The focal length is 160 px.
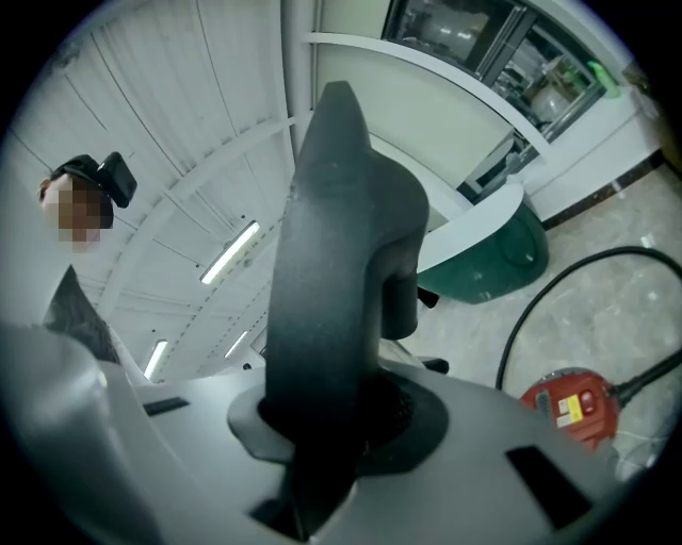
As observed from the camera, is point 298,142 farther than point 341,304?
Yes

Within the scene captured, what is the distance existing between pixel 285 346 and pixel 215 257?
2.86 meters

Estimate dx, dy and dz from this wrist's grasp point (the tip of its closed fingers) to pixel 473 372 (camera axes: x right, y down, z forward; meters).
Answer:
(0.799, 0.534, 0.613)

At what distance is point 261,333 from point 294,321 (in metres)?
7.17

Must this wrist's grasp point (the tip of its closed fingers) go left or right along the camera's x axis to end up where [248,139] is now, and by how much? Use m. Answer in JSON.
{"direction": "left", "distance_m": 1.001}

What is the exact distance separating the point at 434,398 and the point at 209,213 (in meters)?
2.43

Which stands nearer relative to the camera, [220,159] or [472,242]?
[472,242]

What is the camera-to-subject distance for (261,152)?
1.64 m

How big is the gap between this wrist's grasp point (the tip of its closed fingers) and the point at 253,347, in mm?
7331

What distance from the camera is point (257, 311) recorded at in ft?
16.08

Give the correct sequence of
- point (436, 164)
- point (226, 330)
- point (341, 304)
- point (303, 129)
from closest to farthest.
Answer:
point (341, 304)
point (436, 164)
point (303, 129)
point (226, 330)

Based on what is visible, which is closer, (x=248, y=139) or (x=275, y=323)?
(x=275, y=323)

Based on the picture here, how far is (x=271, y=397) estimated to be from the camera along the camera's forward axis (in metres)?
0.06

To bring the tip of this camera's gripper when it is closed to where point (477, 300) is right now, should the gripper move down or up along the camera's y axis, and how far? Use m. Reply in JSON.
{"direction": "down", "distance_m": 0.151}

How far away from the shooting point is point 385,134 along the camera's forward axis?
1.22 m

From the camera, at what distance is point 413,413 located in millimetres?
62

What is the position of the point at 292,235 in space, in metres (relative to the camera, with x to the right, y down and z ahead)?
(-0.020, -0.016, 0.063)

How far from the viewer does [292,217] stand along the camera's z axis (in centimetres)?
6.4

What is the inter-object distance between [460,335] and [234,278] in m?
3.40

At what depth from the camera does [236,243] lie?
1923mm

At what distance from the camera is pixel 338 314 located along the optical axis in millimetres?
61

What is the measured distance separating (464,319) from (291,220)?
1.51 m

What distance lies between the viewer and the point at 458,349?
37.72 inches

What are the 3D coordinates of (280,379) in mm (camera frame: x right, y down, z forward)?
(-27, 46, 61)

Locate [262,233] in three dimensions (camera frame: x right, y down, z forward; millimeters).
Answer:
(-1519, -790, 2839)

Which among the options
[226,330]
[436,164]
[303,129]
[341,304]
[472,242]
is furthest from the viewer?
[226,330]
